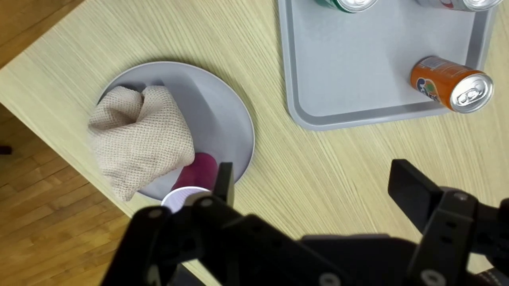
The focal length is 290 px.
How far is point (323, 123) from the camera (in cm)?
48.2
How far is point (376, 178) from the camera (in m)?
0.55
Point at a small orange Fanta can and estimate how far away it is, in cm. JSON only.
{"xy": [451, 84], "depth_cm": 37.1}
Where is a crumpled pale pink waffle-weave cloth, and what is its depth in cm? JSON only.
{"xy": [141, 143], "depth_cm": 40.5}
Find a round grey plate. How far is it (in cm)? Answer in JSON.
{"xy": [230, 123], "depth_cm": 48.7}
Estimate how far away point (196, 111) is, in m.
0.47
